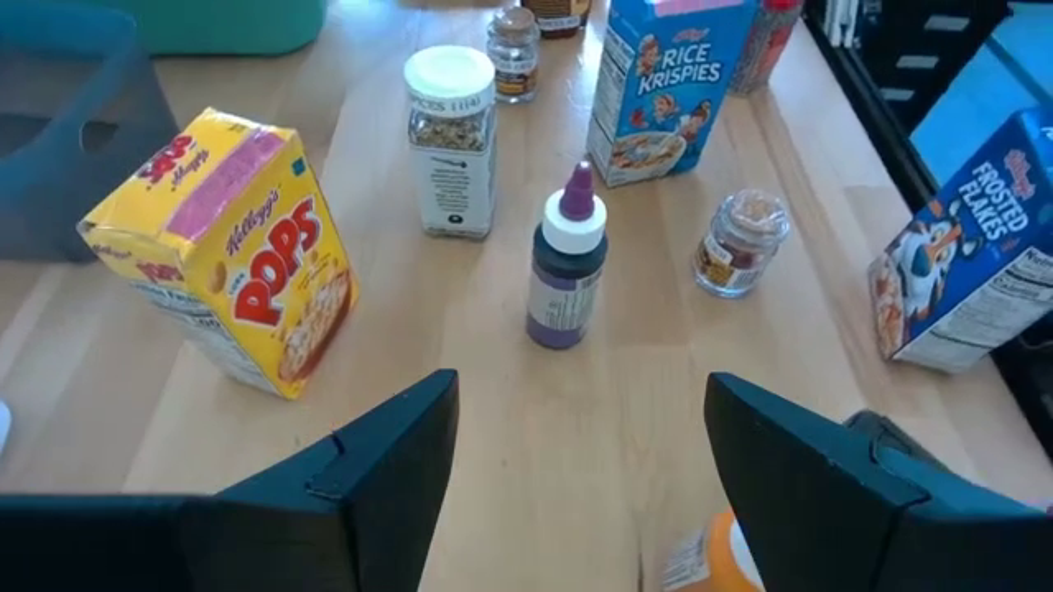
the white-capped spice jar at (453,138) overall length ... 10.9 cm
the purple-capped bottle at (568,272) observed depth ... 24.4 cm
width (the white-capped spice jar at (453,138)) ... 4.5 cm
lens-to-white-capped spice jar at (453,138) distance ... 27.8 cm
